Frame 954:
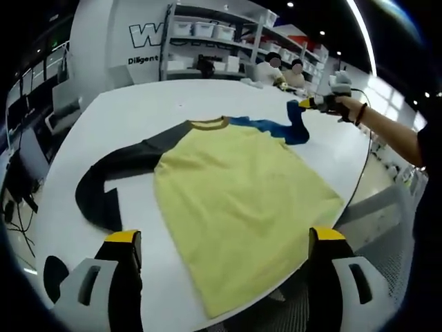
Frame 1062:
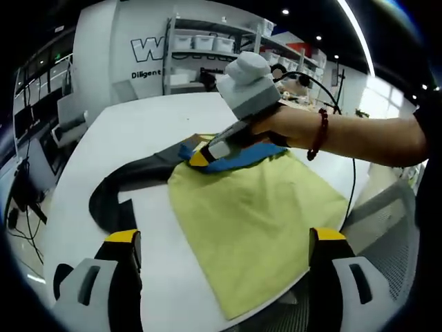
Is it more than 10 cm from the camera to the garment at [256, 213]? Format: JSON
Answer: {"result": true}
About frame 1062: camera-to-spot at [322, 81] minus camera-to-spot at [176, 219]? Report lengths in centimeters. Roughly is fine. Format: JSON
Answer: {"result_cm": 327}
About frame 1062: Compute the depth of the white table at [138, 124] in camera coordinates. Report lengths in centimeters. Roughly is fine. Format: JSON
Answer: {"result_cm": 49}
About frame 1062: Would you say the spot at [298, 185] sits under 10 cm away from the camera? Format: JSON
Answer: {"result": false}
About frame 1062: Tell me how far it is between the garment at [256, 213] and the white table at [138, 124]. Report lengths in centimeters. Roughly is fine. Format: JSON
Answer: {"result_cm": 53}
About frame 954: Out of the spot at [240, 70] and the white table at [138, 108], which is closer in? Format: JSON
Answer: {"result": "white table at [138, 108]"}
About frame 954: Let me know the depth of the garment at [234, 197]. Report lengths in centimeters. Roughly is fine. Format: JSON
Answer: {"result_cm": 24}
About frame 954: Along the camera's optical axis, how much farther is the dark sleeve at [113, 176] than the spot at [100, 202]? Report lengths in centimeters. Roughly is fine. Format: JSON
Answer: {"result_cm": 5}
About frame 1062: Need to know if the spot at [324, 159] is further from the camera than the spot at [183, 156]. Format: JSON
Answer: {"result": true}
